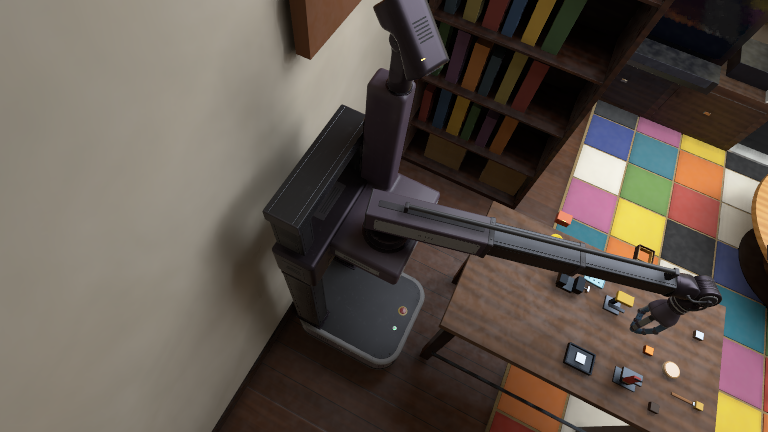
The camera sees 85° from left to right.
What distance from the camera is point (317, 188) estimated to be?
3.713 feet

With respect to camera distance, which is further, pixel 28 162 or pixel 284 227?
pixel 284 227

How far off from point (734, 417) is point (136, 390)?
9.333 feet

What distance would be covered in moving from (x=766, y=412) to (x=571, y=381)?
1689mm

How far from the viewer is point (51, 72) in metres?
0.557

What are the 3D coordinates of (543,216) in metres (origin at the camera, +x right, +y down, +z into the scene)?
(1.050, 0.003, 2.750)

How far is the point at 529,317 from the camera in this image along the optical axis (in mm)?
1576

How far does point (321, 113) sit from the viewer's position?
4.832 feet

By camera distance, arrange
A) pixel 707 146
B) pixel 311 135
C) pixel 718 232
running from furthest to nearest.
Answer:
pixel 707 146
pixel 718 232
pixel 311 135

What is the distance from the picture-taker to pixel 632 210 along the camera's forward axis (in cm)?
279.8

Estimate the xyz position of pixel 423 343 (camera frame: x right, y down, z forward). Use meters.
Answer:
(0.218, 0.704, 2.305)

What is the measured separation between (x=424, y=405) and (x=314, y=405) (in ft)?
1.850

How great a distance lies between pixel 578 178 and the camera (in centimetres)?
288.6

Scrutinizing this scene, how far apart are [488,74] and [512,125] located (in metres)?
0.333

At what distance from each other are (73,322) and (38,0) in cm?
58.0

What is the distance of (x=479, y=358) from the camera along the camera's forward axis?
229.3 cm

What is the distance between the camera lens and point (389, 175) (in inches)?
52.11

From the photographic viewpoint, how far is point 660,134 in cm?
313.7

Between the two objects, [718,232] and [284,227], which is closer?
[284,227]

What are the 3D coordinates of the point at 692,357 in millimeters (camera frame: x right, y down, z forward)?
(1152, 528, 1558)

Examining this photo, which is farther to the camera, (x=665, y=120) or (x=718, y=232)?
(x=665, y=120)

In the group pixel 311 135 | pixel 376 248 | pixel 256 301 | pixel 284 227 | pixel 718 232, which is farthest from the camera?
pixel 718 232

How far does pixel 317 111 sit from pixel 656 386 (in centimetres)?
154.9
